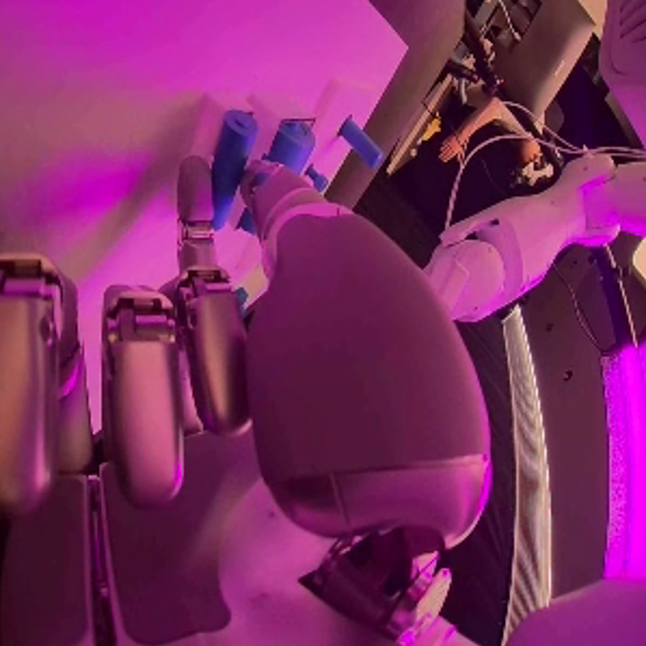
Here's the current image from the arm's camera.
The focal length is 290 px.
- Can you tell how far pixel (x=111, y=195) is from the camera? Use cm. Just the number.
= 8.8
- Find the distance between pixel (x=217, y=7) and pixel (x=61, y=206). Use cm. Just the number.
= 8.2
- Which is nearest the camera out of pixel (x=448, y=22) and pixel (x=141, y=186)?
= pixel (x=141, y=186)
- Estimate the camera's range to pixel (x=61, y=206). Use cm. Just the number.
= 7.0
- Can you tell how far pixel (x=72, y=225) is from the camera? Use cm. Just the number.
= 7.9
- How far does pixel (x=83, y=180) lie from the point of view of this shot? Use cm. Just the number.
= 7.2
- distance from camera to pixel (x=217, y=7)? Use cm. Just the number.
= 7.0
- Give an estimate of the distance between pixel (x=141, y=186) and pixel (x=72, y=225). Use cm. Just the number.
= 3.3
